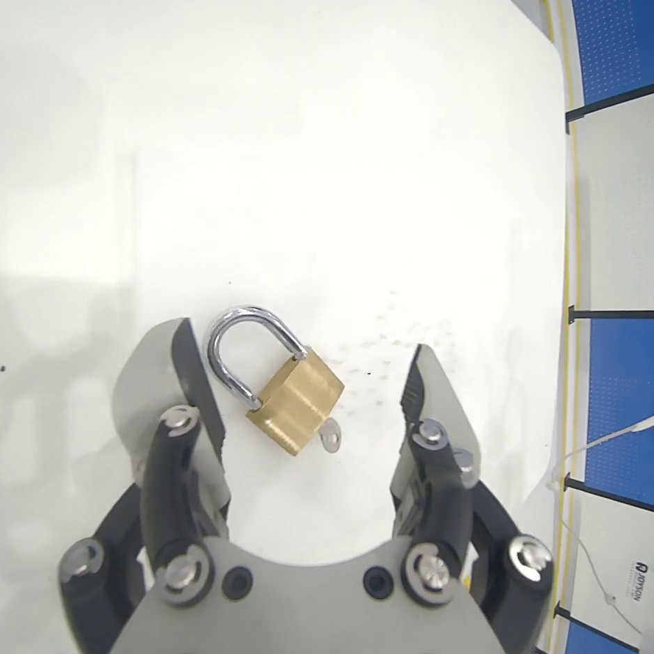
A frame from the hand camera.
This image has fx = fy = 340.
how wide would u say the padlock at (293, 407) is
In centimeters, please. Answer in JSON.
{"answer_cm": 4.4}

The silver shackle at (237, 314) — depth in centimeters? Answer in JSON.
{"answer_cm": 14.8}

